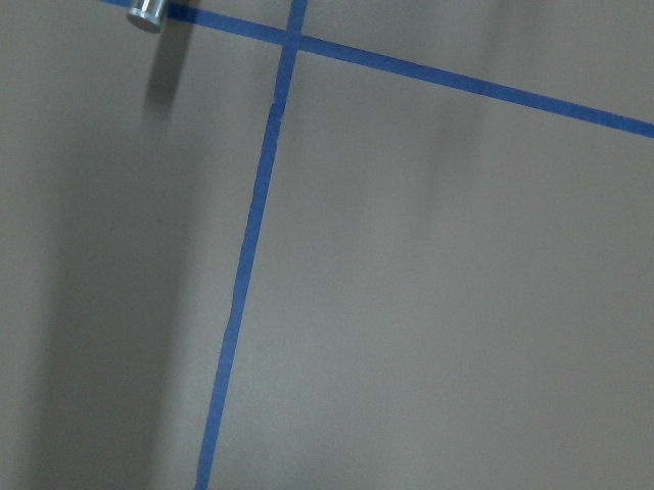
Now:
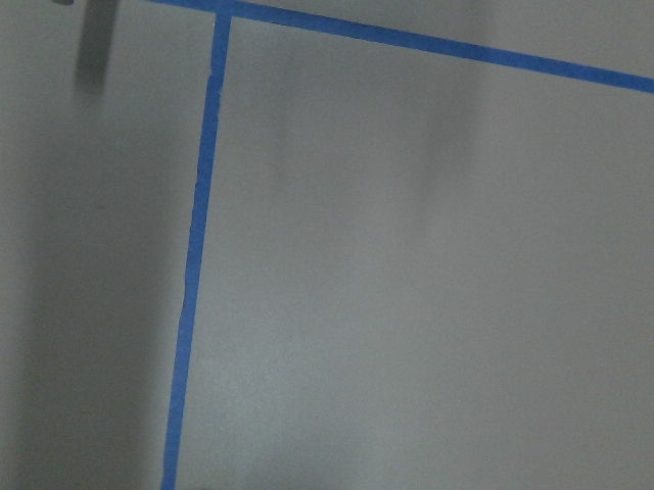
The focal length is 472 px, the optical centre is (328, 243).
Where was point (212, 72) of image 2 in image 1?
[274, 101]
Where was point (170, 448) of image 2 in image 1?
[205, 455]
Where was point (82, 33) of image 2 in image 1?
[156, 55]
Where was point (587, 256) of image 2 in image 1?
[612, 296]
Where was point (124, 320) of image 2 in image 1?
[172, 329]
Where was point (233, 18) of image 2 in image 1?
[298, 52]
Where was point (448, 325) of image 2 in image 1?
[477, 353]
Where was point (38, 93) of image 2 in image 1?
[110, 109]
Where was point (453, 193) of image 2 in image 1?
[491, 228]
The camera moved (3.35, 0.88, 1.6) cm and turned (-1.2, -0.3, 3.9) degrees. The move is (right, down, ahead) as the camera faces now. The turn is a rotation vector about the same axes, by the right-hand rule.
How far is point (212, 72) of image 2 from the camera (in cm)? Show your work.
Match in image 1: (274, 101)
Lens distortion: small
With the camera's turn undone = (274, 101) rotated by (1.2, 0.3, -3.9) degrees = (266, 94)
Disparity in x = 266 - 212 = 54 px
Pixels from centre = 266 - 328 = -62 px
Depth = (focal length * move right - pixels from centre * move ahead) / disparity = (472 * 3.35 - (-62) * 1.6) / 54 = (1581.2 - (-99.2)) / 54 = 1680.4 / 54 = 31.1 cm
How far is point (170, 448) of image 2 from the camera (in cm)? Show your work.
Match in image 1: (205, 455)
Lens distortion: small
With the camera's turn undone = (205, 455) rotated by (1.2, 0.3, -3.9) degrees = (223, 451)
Disparity in x = 223 - 170 = 53 px
Pixels from centre = 223 - 328 = -105 px
Depth = (focal length * move right - pixels from centre * move ahead) / disparity = (472 * 3.35 - (-105) * 1.6) / 53 = (1581.2 - (-168)) / 53 = 1749.2 / 53 = 33.0 cm
